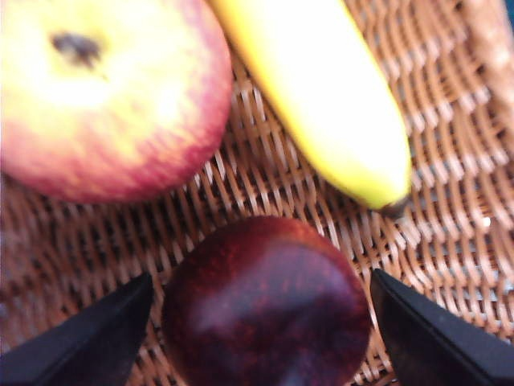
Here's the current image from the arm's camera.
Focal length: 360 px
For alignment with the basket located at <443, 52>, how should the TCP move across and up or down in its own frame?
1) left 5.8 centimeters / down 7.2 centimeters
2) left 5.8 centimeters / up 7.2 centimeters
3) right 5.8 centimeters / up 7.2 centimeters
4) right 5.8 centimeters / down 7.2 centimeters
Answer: 3
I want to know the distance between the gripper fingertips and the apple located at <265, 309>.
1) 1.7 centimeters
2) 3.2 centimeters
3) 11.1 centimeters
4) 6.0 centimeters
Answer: 2
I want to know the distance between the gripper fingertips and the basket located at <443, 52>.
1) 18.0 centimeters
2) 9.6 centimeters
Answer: 2
